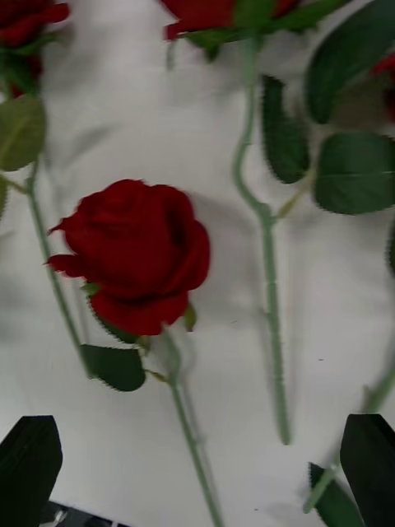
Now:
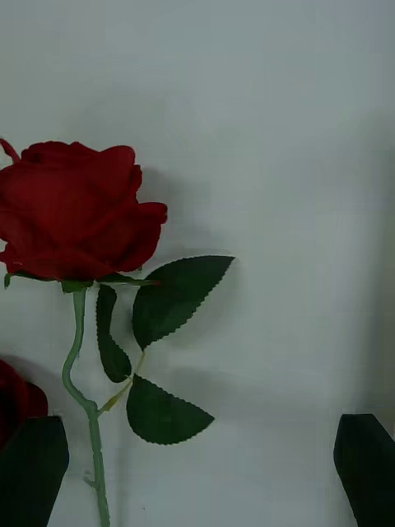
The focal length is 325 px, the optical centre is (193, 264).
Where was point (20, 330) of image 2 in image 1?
[179, 157]
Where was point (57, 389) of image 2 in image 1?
[219, 221]
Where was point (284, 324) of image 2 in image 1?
out of view
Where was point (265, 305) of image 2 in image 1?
out of view
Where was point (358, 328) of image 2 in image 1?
out of view
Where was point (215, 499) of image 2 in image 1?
out of view
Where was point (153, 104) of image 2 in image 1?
out of view
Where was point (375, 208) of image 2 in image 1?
out of view
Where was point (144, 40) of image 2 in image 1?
out of view
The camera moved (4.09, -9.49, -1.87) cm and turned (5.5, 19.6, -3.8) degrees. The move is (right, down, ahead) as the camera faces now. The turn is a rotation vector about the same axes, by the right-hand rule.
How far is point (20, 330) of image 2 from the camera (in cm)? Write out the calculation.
Match in image 1: (179, 157)
Lens distortion: small
With the camera's turn undone = (179, 157) rotated by (-5.5, -19.6, 3.8) degrees = (70, 180)
Disparity in y = 180 - 330 = -150 px
Pixels from centre = 180 - 264 = -84 px
Depth = (focal length * move down - pixels from centre * move ahead) / disparity = (325 * (-9.49) - (-84) * (-1.87)) / (-150) = (-3084.25 - 157.08) / (-150) = -3241.33 / (-150) = 21.6 cm
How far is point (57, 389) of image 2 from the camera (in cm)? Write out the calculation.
Match in image 1: (219, 221)
Lens distortion: small
With the camera's turn undone = (219, 221) rotated by (-5.5, -19.6, 3.8) degrees = (108, 250)
Disparity in y = 250 - 389 = -139 px
Pixels from centre = 250 - 264 = -14 px
Depth = (focal length * move down - pixels from centre * move ahead) / disparity = (325 * (-9.49) - (-14) * (-1.87)) / (-139) = (-3084.25 - 26.18) / (-139) = -3110.43 / (-139) = 22.4 cm
